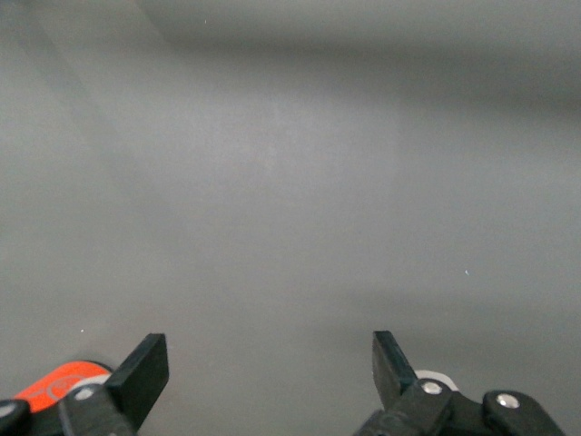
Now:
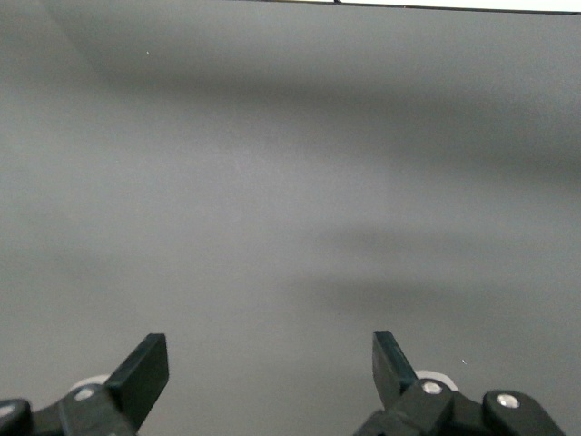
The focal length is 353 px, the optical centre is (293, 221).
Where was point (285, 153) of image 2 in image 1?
[313, 100]
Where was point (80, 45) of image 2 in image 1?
[153, 19]
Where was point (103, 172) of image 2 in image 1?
[166, 118]
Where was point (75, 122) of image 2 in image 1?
[146, 78]
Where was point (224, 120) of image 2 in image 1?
[265, 74]
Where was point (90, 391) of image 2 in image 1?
on the gripper
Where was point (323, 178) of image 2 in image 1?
[344, 119]
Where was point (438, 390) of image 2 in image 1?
on the gripper
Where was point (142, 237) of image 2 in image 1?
[194, 171]
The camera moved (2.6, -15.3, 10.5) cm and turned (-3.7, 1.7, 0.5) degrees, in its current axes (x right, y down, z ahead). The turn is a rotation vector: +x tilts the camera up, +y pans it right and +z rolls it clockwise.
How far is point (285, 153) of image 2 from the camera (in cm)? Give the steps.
Same point in image 1: (313, 100)
Lens distortion: small
Corrected for the turn = (313, 100) rotated by (3.7, -1.7, -0.5) degrees = (302, 74)
Disparity in y = 74 − 153 = -79 px
Pixels from centre = 74 − 221 = -147 px
Depth = (focal length × move down − pixels from centre × move ahead) / disparity = (353 × (-15.3) − (-147) × 10.5) / (-79) = (-5400.9 − (-1543.5)) / (-79) = -3857.4 / (-79) = 48.8 cm
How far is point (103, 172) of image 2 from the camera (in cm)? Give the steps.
Same point in image 1: (166, 118)
Lens distortion: small
Corrected for the turn = (166, 118) rotated by (3.7, -1.7, -0.5) degrees = (150, 93)
Disparity in y = 93 − 172 = -79 px
Pixels from centre = 93 − 221 = -128 px
Depth = (focal length × move down − pixels from centre × move ahead) / disparity = (353 × (-15.3) − (-128) × 10.5) / (-79) = (-5400.9 − (-1344)) / (-79) = -4056.9 / (-79) = 51.4 cm
